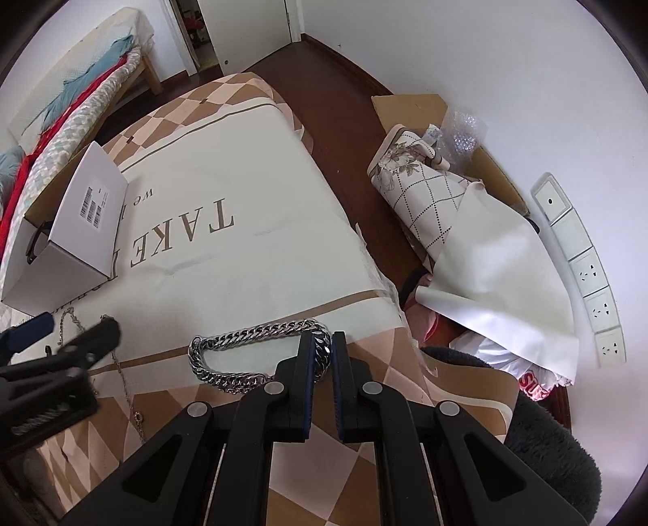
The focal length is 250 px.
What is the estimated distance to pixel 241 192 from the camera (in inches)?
6.75

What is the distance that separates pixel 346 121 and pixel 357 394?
102.8cm

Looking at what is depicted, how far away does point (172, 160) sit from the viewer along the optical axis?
0.198 metres

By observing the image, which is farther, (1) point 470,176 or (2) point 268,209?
(1) point 470,176

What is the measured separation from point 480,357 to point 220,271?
497 mm

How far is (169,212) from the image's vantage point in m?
0.172

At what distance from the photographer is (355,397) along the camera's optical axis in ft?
0.237

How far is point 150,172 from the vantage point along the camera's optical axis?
197 millimetres

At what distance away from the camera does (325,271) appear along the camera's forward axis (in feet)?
0.474

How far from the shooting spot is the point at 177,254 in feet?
0.513

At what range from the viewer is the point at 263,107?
0.711ft

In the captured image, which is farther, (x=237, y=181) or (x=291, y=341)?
(x=237, y=181)

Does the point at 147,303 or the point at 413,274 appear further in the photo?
the point at 413,274

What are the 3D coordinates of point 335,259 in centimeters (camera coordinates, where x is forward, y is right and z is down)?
(14.7, 0.7, -0.9)

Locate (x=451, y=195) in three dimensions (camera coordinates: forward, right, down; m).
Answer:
(0.452, 0.268, -0.166)

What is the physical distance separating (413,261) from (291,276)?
55.8 centimetres

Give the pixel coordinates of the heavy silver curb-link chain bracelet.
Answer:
(243,356)

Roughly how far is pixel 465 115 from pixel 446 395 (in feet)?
2.010
